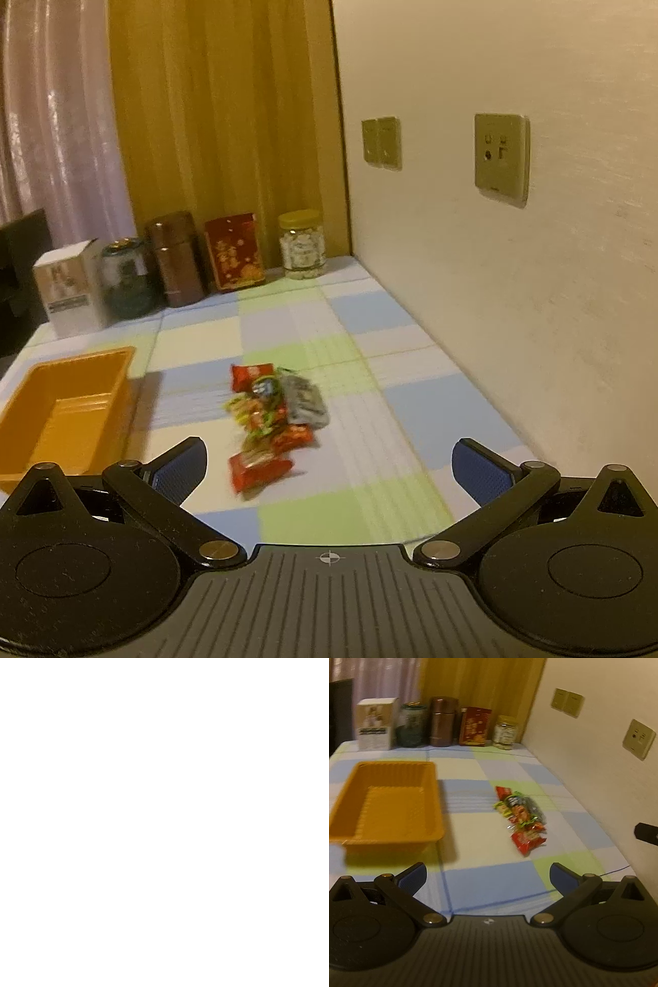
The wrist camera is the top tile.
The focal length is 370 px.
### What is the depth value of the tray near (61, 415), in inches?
19.0 inches

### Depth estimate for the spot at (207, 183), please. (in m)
0.775 meters

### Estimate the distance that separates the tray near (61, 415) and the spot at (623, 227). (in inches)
28.6 inches

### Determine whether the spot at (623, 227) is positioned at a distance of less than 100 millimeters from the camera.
no

